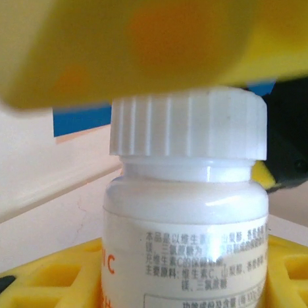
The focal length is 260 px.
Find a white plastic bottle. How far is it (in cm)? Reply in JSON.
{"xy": [186, 210], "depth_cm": 5.0}
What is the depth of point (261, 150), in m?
0.061
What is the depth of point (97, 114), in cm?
62.1
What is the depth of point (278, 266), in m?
0.063
